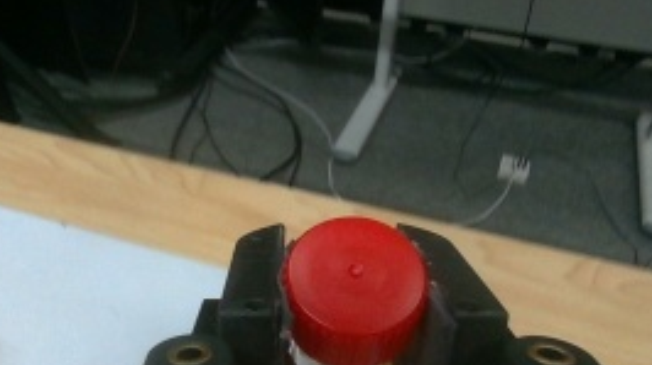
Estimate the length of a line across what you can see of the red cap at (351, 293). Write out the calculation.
Actual span: about 1.9 cm
Edge pixels: (288, 293), (425, 293)
Span in the image = 425 - 288 = 137 px
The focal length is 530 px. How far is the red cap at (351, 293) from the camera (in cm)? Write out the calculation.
Depth = focal length * actual span / span in the image = 530 * 1.9 / 137 = 7.4 cm
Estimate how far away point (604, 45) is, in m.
1.34
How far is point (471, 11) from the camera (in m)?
1.39
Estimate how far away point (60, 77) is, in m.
1.50
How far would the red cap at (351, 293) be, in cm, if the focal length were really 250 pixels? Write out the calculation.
Depth = focal length * actual span / span in the image = 250 * 1.9 / 137 = 3.5 cm
